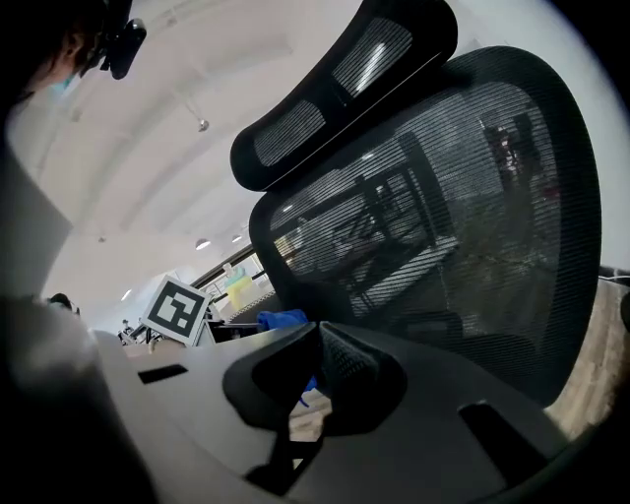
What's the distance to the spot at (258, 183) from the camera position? 22.9 cm
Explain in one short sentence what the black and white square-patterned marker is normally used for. It is normally used to help a camera work out position and orientation.
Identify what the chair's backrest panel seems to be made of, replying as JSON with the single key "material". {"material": "mesh"}
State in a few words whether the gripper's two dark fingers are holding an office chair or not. Not holding it
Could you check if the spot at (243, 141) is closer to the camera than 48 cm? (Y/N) Y
